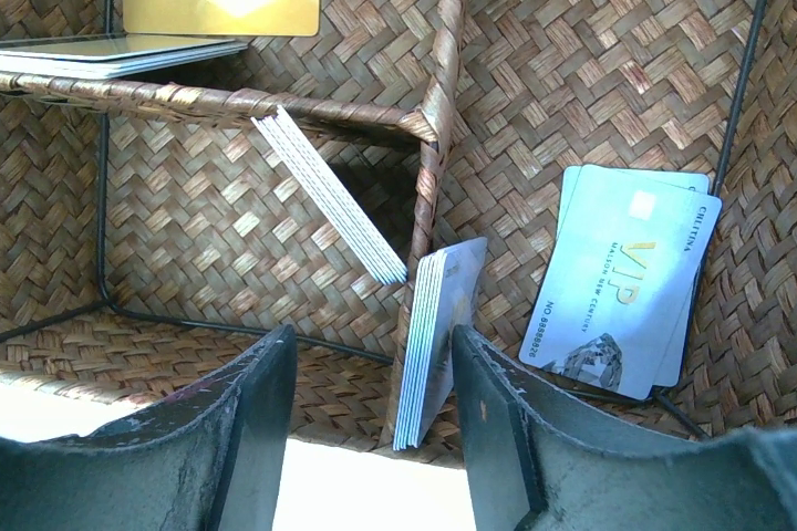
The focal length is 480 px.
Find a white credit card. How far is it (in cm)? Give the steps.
Position in the image: (639, 221)
Endpoints: (587, 381), (652, 181)
Size in pixels = √((652 − 587)² + (381 − 181)²) = 210 px
Real size ≈ 8.3 cm
Distance = focal length × real size ÷ size in pixels = 480 × 8.3 ÷ 210 = 19.0 cm
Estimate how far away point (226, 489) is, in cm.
8.0
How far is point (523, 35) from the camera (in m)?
0.188
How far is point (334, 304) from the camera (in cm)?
21.1
